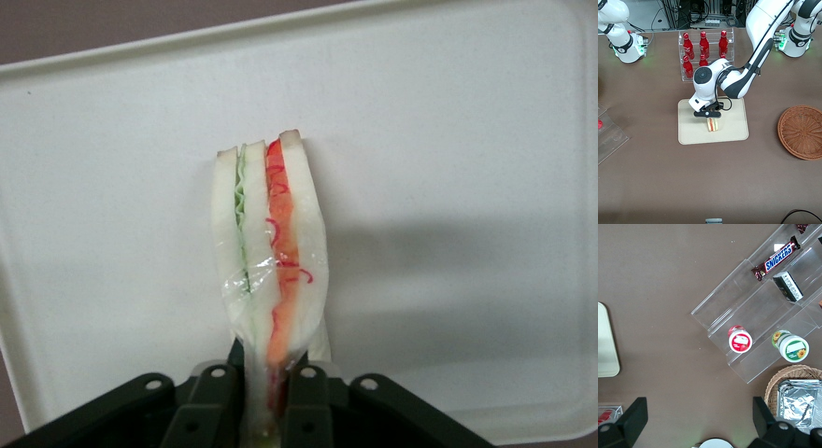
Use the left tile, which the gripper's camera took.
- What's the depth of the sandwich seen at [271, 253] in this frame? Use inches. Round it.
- ~6 in
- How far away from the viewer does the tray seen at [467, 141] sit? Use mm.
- ~205 mm
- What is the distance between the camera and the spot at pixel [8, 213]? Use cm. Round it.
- ~23 cm
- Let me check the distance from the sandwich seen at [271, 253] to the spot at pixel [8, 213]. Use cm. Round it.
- ~20 cm
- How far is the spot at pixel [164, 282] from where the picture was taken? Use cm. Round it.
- ~23 cm
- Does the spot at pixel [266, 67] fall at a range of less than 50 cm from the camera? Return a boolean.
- true
